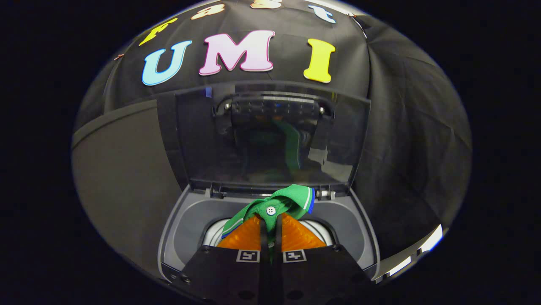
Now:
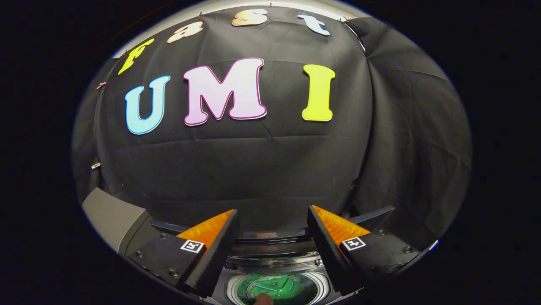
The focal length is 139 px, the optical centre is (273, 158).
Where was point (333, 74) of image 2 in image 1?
[333, 49]
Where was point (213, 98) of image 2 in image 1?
[228, 55]
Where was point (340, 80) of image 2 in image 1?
[340, 55]
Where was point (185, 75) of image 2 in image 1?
[206, 40]
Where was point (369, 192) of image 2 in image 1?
[363, 154]
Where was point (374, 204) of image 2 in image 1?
[368, 167]
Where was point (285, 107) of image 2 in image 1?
[290, 65]
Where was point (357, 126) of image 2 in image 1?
[353, 92]
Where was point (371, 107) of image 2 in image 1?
[367, 80]
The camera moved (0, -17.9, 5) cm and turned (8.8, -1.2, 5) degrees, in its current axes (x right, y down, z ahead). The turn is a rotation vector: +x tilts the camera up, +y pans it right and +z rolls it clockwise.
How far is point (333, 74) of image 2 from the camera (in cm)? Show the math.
Same point in image 1: (333, 49)
Lens distortion: too large to triangulate
Estimated depth ≈ 50.5 cm
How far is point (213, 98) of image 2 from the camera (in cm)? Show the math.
Same point in image 1: (228, 55)
Lens distortion: too large to triangulate
Estimated depth ≈ 48.0 cm
